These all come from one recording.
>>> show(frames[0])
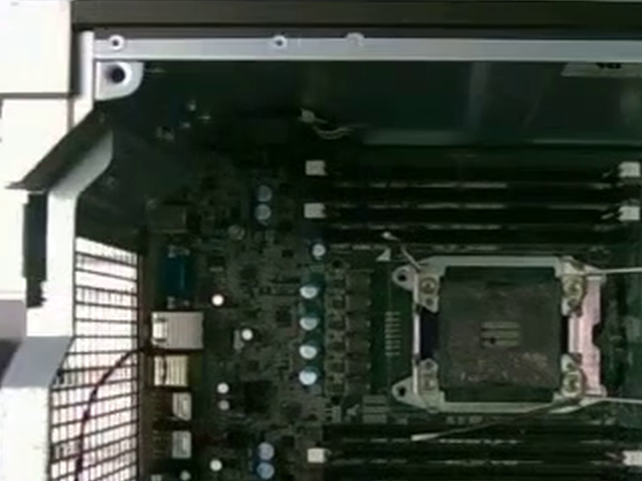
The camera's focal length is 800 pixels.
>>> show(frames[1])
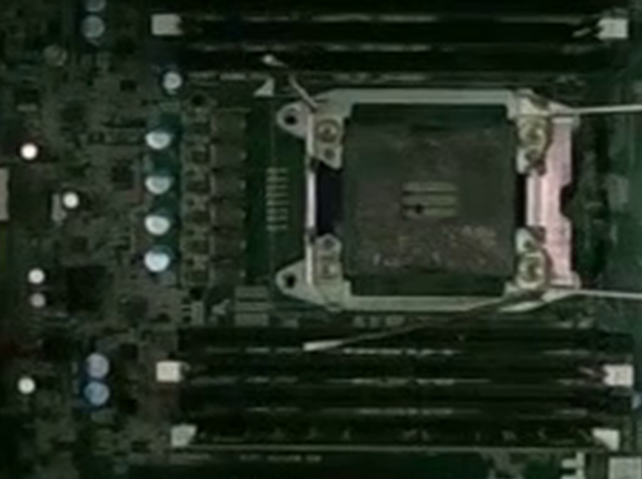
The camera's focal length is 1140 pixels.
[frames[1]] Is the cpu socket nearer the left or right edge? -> right
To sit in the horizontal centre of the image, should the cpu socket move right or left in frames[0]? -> left
